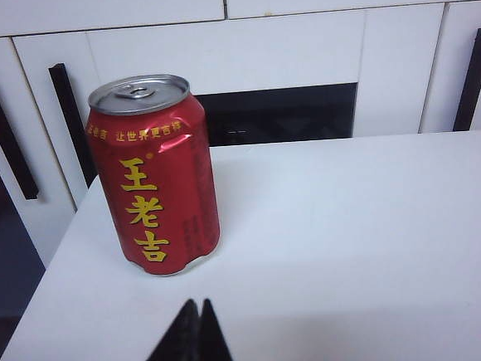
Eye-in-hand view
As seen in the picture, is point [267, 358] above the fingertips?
No.
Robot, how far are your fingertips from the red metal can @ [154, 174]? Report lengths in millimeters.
110mm.
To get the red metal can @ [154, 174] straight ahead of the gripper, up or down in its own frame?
Down.
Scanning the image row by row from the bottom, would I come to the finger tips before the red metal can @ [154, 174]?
Yes.
